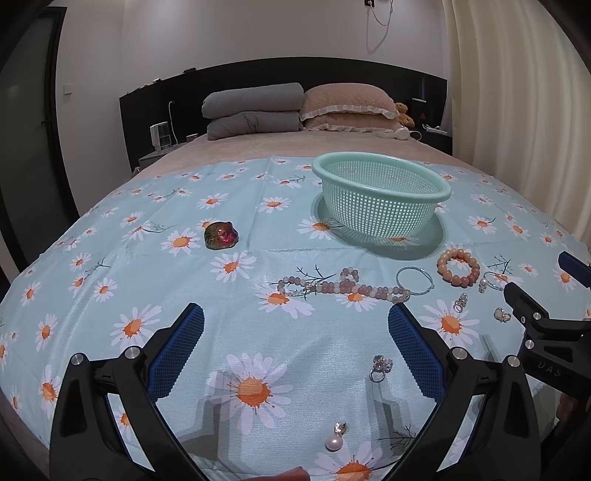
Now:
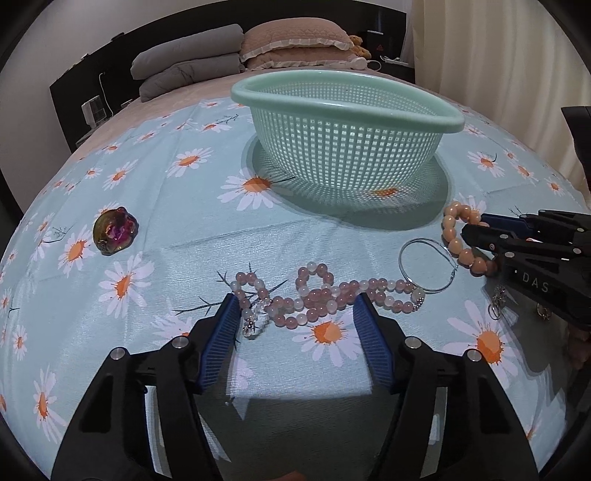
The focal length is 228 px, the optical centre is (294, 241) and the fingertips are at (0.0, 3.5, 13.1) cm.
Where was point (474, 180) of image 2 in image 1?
[466, 235]
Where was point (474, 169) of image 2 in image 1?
[468, 228]
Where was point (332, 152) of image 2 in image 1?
[369, 214]
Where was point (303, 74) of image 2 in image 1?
[357, 156]
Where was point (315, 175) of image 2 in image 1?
[356, 227]
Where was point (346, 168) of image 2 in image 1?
[375, 223]
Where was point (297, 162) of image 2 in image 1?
[347, 217]
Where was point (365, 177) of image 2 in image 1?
[386, 230]
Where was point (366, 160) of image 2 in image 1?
[387, 219]
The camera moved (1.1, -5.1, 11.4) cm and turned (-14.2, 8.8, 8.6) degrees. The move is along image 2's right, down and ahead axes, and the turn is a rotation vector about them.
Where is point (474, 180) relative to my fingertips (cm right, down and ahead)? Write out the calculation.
Same point in image 1: (466, 235)
Lens distortion: significant, but it mostly cancels in the depth
With the camera's turn undone = (466, 235) rotated by (14.2, -8.8, -8.6) degrees = (416, 158)
Shift in x = 416 - 474 = -58 px
Pixels from centre = 416 - 294 = 122 px
Depth = (focal length * move right - pixels from centre * move ahead) / shift = (228 * 1.1 - 122 * 11.4) / (-58) = (250.8 - 1390.8) / (-58) = -1140 / (-58) = 19.7 cm
Right of the camera ≈ 21.0 cm
Down from the camera ≈ -7.0 cm
From the fingertips = (right, down, depth) - fingertips = (21.0, -7.0, 19.7) - (0.0, 3.5, 13.1) = (21.0, -10.5, 6.6) cm
Would the fingertips close on that exact spot? no
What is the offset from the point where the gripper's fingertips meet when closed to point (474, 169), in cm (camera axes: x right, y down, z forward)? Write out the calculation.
Same point in image 1: (468, 228)
Lens distortion: significant, but it mostly cancels in the depth
With the camera's turn undone = (468, 228) rotated by (14.2, -8.8, -8.6) degrees = (418, 151)
Shift in x = 418 - 474 = -56 px
Pixels from centre = 418 - 294 = 124 px
Depth = (focal length * move right - pixels from centre * move ahead) / shift = (228 * 1.1 - 124 * 11.4) / (-56) = (250.8 - 1413.6) / (-56) = -1162.8 / (-56) = 20.8 cm
Right of the camera ≈ 22.4 cm
Down from the camera ≈ -8.9 cm
From the fingertips = (right, down, depth) - fingertips = (22.4, -8.9, 20.8) - (0.0, 3.5, 13.1) = (22.4, -12.4, 7.7) cm
Would the fingertips close on that exact spot? no
